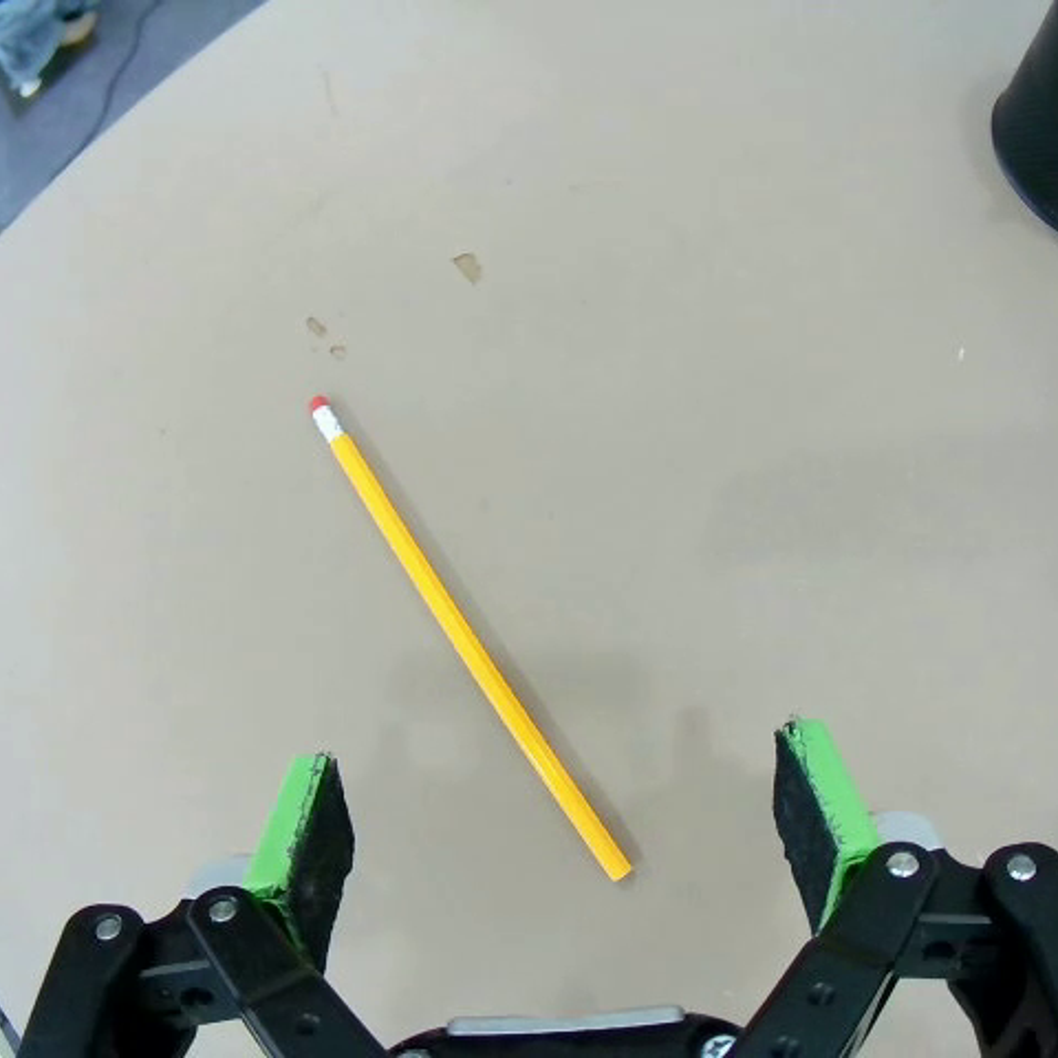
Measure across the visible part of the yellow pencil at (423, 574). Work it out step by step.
Real size: about 18.4 cm
Edges: (311, 403), (620, 875)
Size in pixels = sqrt((620 - 311)^2 + (875 - 403)^2) = 564 px
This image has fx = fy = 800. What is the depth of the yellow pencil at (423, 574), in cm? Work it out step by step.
Distance from the camera = focal length * real size / size in pixels = 800 * 18.4 / 564 = 26.1 cm
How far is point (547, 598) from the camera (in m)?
0.25
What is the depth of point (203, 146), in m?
0.29
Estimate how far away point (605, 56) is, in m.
0.27
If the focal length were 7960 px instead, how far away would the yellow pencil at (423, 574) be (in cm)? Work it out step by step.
Distance from the camera = focal length * real size / size in pixels = 7960 * 18.4 / 564 = 259.7 cm
